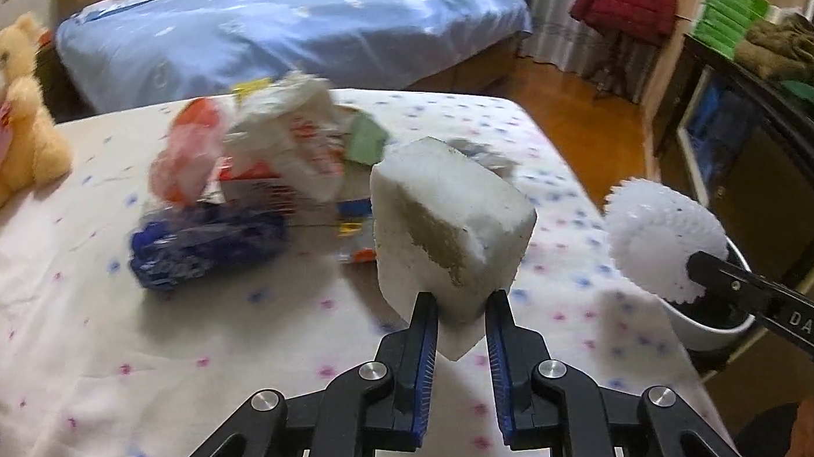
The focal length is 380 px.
the white foam block at pixel 454,228 aperture needed ... 5.2 centimeters
real distance the white bag at pixel 286,126 to the flowered bed sheet at pixel 176,352 ... 15.0 centimeters
